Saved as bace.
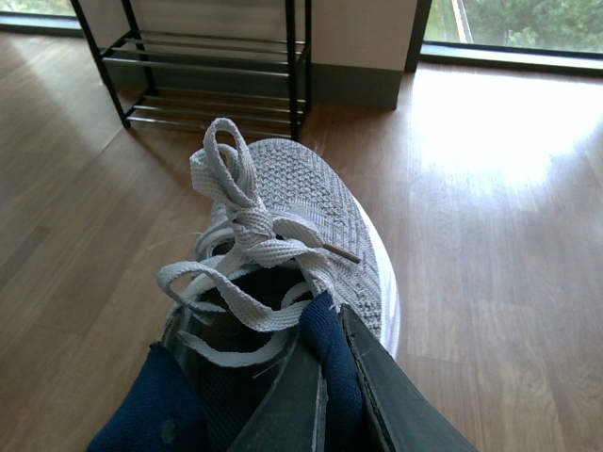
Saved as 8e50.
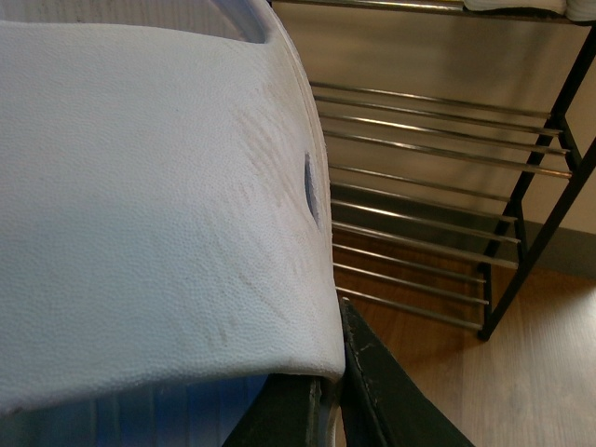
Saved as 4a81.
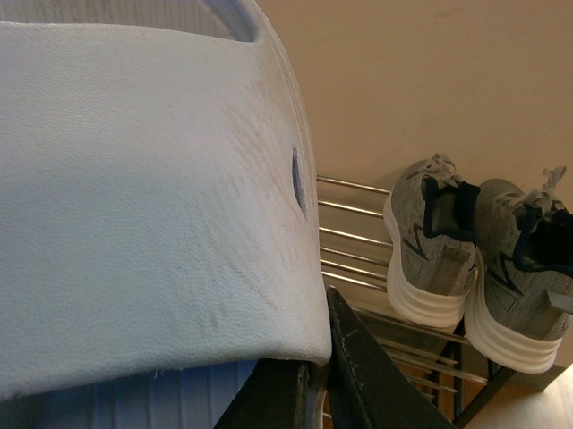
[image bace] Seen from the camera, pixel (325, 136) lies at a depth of one hundred one centimetres.
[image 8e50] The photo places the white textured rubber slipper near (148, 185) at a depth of six centimetres.
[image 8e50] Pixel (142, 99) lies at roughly seven centimetres from the camera.
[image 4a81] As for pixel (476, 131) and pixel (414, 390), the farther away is pixel (476, 131).
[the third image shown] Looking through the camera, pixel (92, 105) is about seven centimetres away.
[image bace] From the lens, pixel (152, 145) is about one hundred centimetres away.
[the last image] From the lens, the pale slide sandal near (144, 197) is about six centimetres away.
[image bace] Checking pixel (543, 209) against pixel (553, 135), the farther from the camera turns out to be pixel (553, 135).
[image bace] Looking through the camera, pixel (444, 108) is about one hundred thirteen centimetres away.
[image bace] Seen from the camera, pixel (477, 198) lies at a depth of eighty-six centimetres.
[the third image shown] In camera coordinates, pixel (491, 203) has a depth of forty-one centimetres.
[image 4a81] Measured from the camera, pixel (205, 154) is seven centimetres away.
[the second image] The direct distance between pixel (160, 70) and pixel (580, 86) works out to sixty-two centimetres.
